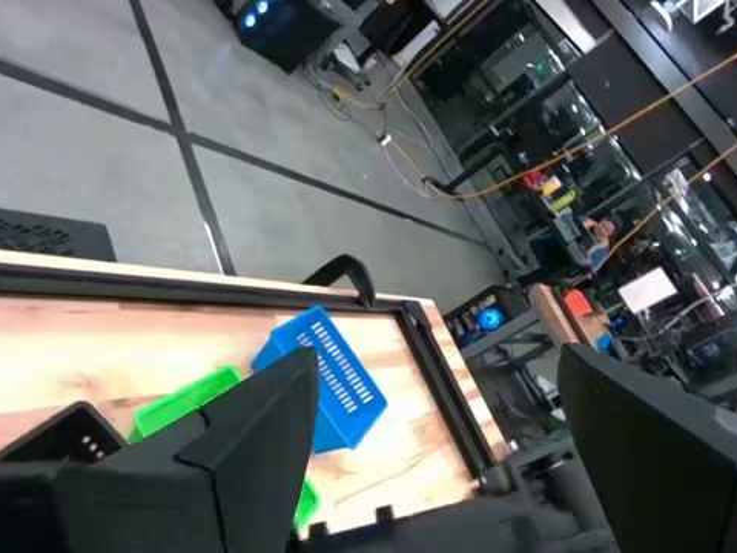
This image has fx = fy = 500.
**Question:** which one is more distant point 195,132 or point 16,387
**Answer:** point 195,132

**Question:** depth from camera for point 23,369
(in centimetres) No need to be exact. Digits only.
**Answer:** 38

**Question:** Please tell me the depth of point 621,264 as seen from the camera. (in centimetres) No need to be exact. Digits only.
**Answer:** 422

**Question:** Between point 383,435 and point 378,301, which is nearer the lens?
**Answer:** point 383,435

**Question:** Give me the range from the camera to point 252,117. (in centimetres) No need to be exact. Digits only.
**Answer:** 277

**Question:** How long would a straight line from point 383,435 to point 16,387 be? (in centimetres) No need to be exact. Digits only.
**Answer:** 43

